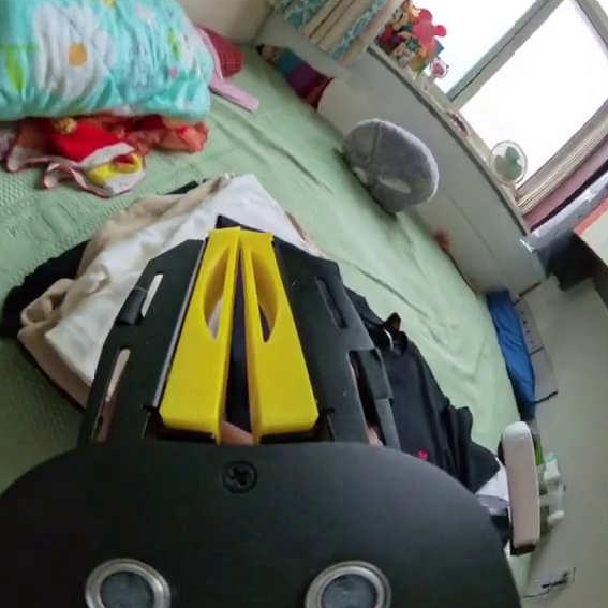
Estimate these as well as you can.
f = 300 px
measured depth of the point at (487, 101) - 1.4 metres
the point at (415, 64) depth (from camera) - 1.2 metres
spatial distance the point at (251, 21) to the point at (276, 162) - 1.0 metres
deeper of the point at (491, 205) and the point at (341, 71) - the point at (491, 205)
real distance the point at (487, 101) to the point at (219, 13) - 1.5 metres
distance from camera to the point at (276, 162) - 0.7 metres
